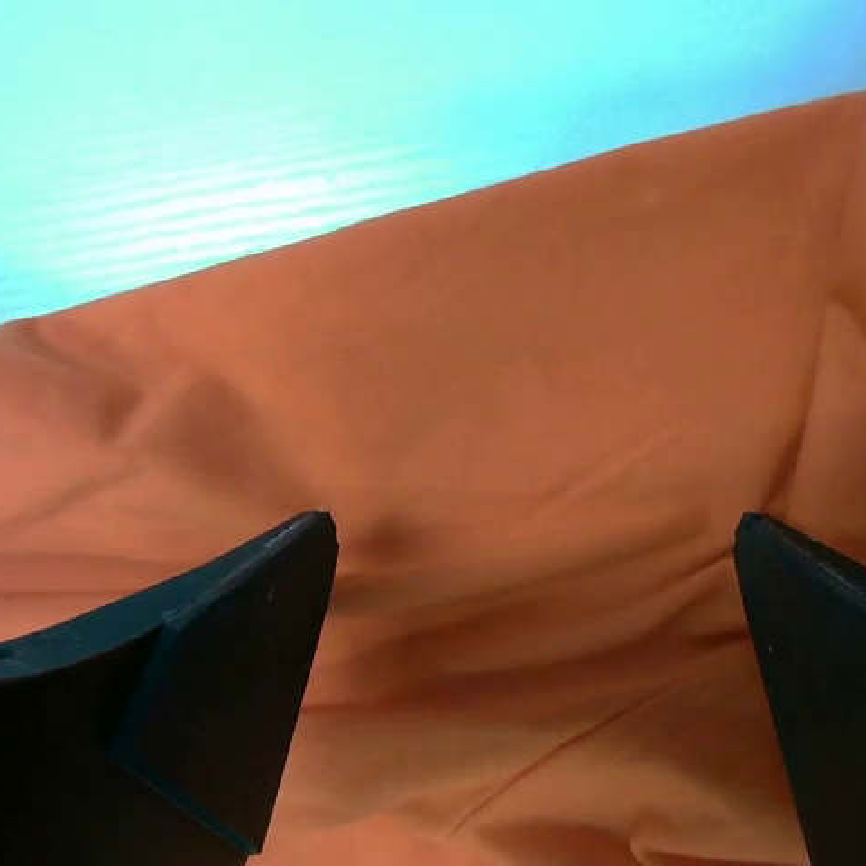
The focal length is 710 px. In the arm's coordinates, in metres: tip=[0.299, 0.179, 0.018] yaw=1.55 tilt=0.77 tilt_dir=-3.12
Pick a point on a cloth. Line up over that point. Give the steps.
Cloth: pixel (829, 316)
Going straight down, the gripper lands at: (532, 526)
Error right in the image ≈ 0.062 m
Error up in the image ≈ 0.044 m
Image right, in the arm's axes = (cos(yaw), sin(yaw)) = (cos(1.55), sin(1.55)) = (0.021, 1.000)
Image up, in the arm's axes = (-sin(yaw), cos(yaw)) = (-1.000, 0.021)
Move = error right × image right + error up × image up = 0.062 × (0.021, 1.000) + 0.044 × (-1.000, 0.021) = (-0.043, 0.063) m
Goal = tip + move = (0.299, 0.179) + (-0.043, 0.063) = (0.256, 0.242) m
Length of the move = √((-0.043)² + 0.063²) = 0.076 m
Lined up already (within 0.02 m)? 0.076 ≥ 0.02, so no
